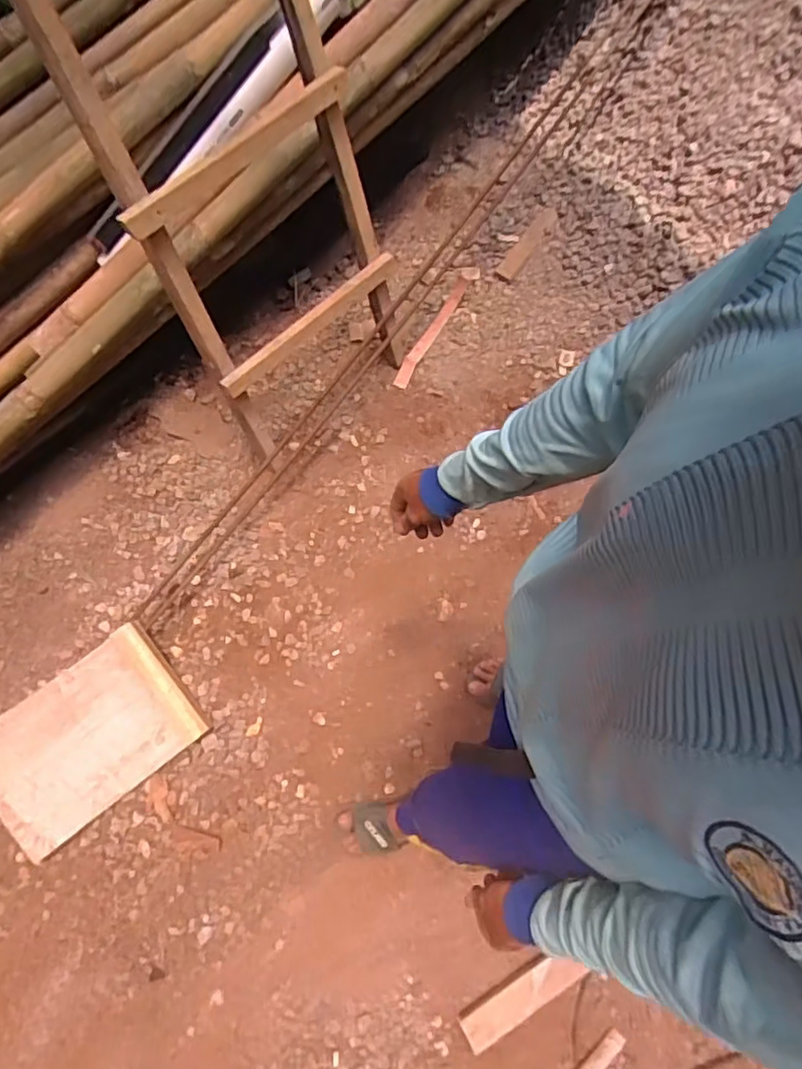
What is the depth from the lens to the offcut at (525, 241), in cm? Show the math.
Edges: (555, 210), (499, 280)
True span across the line of sight: about 21.6 cm
Apparent span = sqrt((555 - 499)^2 + (280 - 210)^2) = 90 px
Focal length: about 620 px
Distance from the camera = focal length * true span / apparent span = 620 * 21.6 / 90 = 148.8 cm
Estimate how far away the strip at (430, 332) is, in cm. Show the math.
Edges: (465, 279), (396, 387)
True span across the line of sight: about 31.6 cm
Apparent span = sqrt((465 - 396)^2 + (387 - 279)^2) = 128 px
Distance from the camera = focal length * true span / apparent span = 620 * 31.6 / 128 = 153.1 cm
